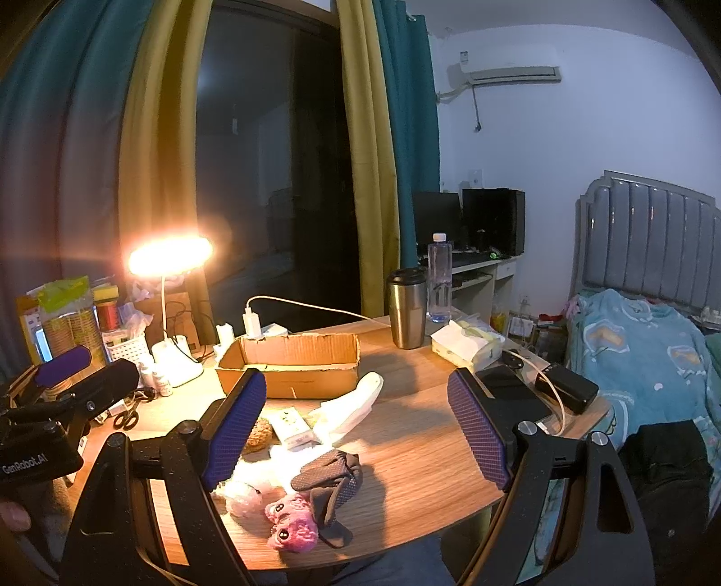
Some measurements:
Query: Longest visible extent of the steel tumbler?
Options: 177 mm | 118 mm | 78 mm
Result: 177 mm
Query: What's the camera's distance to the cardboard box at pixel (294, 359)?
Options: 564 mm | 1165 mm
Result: 564 mm
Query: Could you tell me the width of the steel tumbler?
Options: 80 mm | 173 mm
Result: 80 mm
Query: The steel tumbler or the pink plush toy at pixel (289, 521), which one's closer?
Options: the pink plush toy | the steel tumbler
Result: the pink plush toy
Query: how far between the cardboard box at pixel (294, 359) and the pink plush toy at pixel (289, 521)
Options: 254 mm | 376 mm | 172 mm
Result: 376 mm
